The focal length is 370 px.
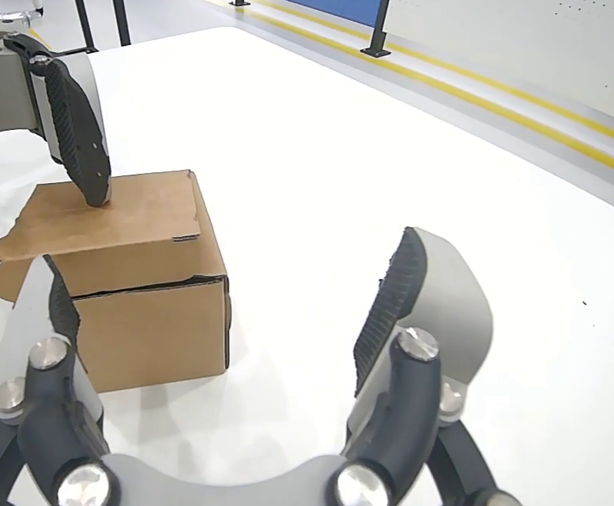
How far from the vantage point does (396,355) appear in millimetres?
84

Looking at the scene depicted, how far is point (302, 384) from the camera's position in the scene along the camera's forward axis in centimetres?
20.7

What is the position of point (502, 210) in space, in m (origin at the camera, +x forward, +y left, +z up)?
(0.329, -0.155, 0.032)

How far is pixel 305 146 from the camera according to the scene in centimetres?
37.0

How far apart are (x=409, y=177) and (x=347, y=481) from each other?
316mm

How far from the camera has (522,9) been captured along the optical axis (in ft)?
5.772

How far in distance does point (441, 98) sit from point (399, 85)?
22.6 centimetres

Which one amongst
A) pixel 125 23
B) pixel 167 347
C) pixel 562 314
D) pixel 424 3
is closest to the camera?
pixel 167 347

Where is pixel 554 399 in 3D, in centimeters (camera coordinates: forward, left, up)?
(22.1, -12.7, -7.7)

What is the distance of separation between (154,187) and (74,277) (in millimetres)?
56

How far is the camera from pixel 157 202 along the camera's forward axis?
161mm

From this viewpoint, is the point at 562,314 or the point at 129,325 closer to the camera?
the point at 129,325

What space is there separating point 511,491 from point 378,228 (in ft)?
0.553

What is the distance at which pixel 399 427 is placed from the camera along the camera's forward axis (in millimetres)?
74

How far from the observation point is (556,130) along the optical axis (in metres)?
1.824

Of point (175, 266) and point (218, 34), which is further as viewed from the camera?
point (218, 34)

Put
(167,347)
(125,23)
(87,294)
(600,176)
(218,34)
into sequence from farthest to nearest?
(600,176) > (125,23) > (218,34) > (167,347) > (87,294)

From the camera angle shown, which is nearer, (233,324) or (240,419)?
(240,419)

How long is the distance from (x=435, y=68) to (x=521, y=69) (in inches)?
17.69

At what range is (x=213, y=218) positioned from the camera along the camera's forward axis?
28.7cm

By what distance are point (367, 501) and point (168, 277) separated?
11.5 cm

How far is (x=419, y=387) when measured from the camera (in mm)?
79

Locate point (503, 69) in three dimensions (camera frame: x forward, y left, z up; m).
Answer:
(1.980, -0.981, 0.903)
